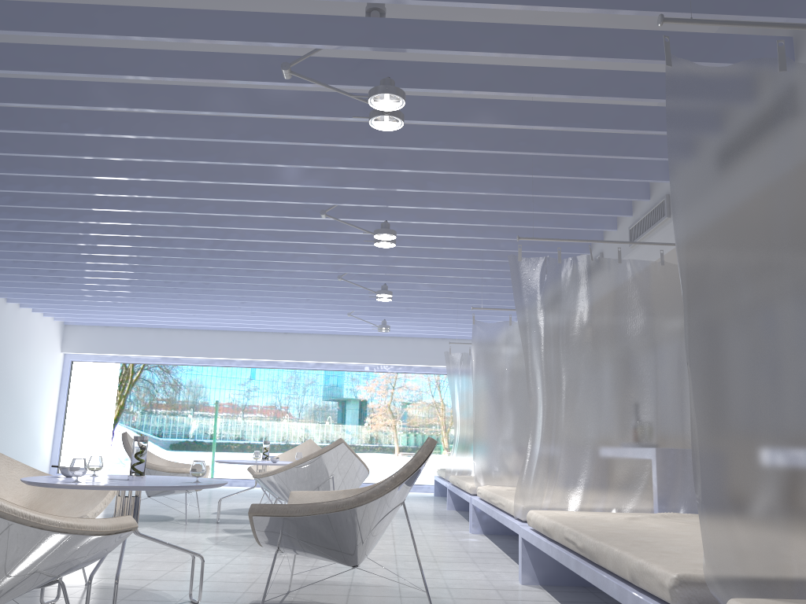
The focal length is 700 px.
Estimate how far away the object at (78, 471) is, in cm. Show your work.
Opposite edges: (77, 458), (77, 481)
Real size ~ 9.1 cm
Size in pixels = 481 - 458 = 23 px
Distance = focal length * real size / size in pixels = 700 * 9.1 / 23 = 277.0 cm
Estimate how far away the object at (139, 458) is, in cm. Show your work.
Opposite edges: (141, 435), (135, 475)
Real size ~ 17.5 cm
Size in pixels = sqrt((141 - 135)**2 + (475 - 435)**2) = 40 px
Distance = focal length * real size / size in pixels = 700 * 17.5 / 40 = 306.2 cm
